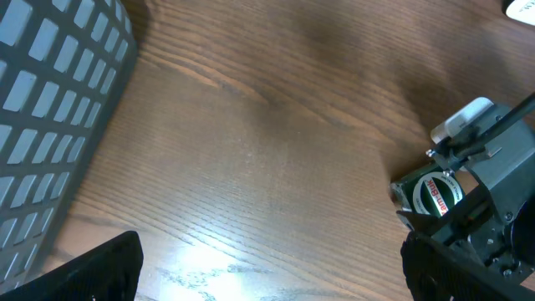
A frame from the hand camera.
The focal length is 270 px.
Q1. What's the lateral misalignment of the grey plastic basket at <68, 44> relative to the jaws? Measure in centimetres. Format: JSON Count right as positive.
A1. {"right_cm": -14.5}

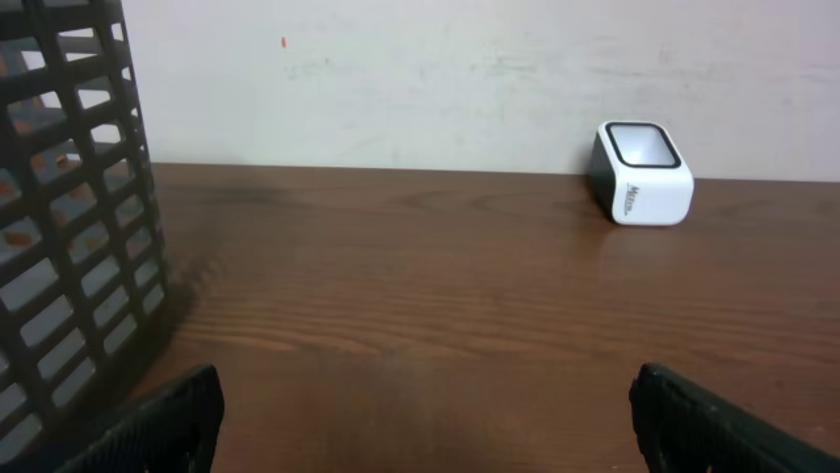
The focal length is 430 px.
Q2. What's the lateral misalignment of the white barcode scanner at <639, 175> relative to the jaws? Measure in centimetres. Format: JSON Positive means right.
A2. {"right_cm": 23.6}

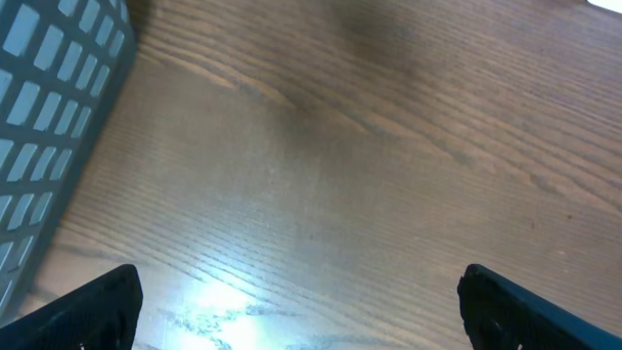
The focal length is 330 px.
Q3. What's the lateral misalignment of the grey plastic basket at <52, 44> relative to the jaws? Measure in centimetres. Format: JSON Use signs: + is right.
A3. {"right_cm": -14.7}

